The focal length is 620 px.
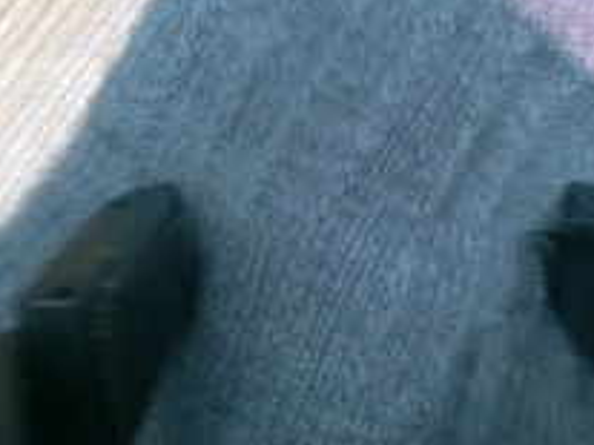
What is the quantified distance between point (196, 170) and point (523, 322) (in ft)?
0.194

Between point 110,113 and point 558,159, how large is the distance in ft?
0.256

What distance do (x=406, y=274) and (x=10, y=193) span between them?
0.075 metres

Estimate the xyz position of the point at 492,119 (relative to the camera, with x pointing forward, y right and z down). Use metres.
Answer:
(0.105, 0.033, -0.018)

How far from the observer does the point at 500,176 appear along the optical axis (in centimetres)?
10.2

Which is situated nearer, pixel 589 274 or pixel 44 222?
pixel 589 274

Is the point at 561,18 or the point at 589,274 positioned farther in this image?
the point at 561,18

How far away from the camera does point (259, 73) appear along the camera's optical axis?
0.360ft

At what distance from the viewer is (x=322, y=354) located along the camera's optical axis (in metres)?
0.096

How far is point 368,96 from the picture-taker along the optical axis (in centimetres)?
10.7

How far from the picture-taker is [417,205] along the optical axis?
3.99 inches

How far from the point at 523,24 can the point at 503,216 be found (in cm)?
3.6

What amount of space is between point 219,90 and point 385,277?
0.142 feet

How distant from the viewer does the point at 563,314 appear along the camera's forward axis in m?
0.093

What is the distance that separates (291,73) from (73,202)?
43mm

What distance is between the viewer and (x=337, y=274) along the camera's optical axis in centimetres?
9.9

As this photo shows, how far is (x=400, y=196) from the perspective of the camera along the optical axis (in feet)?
0.334

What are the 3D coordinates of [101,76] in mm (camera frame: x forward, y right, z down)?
(124, -38, -29)

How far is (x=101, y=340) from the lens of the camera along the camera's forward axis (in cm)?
6.8

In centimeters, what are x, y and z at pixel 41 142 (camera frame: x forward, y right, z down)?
(12.1, -4.8, -1.5)
